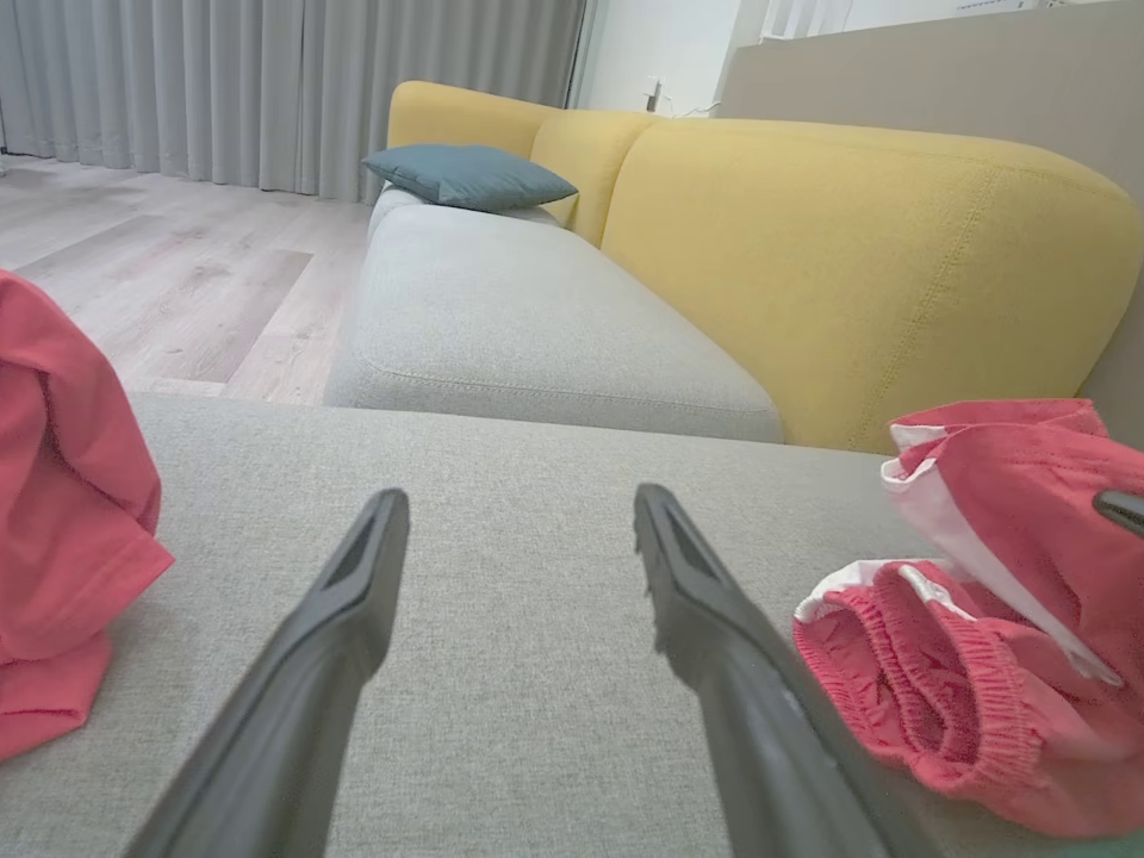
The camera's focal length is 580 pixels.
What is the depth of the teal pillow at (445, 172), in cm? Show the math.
Actual size: about 64.5 cm
Opposite edges: (366, 159), (577, 194)
Size in the image = sqrt((577 - 366)^2 + (194 - 159)^2) = 214 px
Depth = focal length * actual size / size in the image = 580 * 64.5 / 214 = 174.8 cm
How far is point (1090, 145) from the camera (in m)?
0.716
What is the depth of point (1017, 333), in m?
0.630
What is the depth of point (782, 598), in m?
0.315
